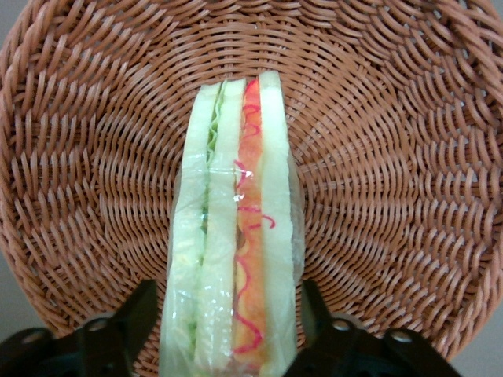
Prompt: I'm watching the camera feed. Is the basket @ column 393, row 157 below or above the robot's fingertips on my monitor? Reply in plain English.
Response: In the frame, the basket @ column 393, row 157 is above the robot's fingertips.

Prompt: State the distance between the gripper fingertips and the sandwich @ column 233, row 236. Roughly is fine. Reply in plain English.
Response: 55 millimetres, roughly.

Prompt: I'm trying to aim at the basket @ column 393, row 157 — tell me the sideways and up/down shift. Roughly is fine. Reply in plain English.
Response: Roughly 100 millimetres to the right and 69 millimetres up.

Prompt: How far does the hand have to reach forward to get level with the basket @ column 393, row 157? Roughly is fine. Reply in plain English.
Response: About 37 millimetres along the axis.

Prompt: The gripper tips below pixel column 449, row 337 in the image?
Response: No.

